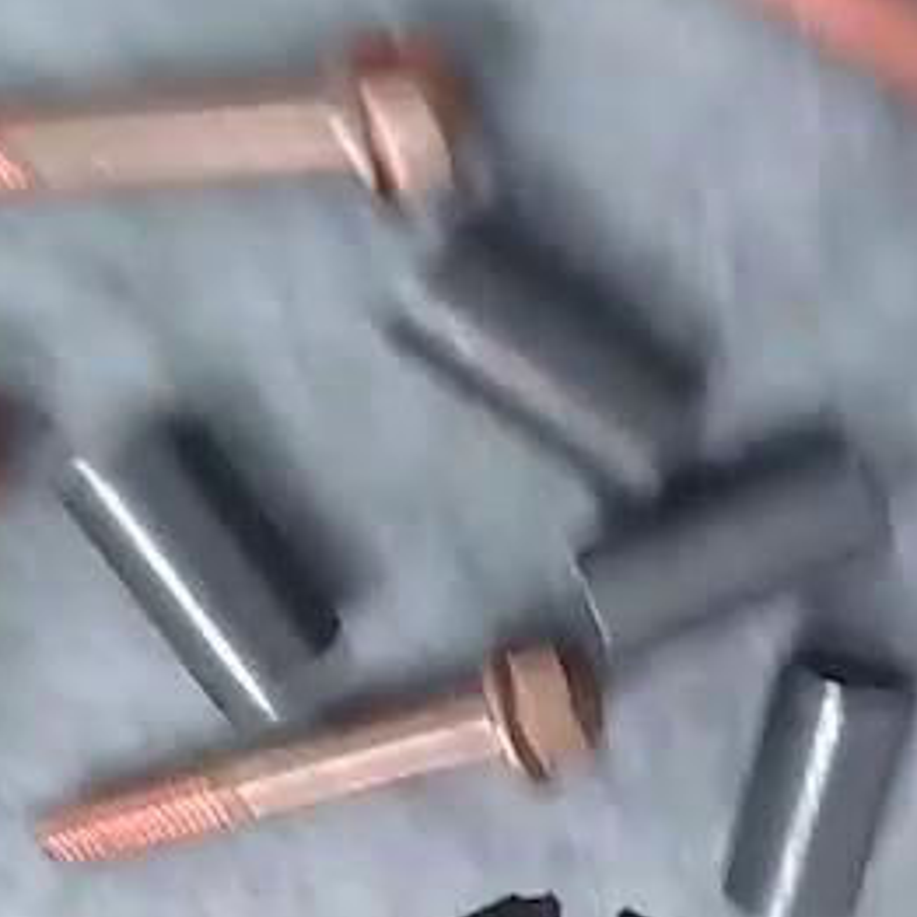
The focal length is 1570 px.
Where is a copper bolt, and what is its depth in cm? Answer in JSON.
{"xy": [530, 712], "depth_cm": 18.8}
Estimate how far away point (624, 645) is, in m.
0.183
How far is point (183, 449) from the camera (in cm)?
17.7
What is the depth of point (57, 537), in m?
0.195
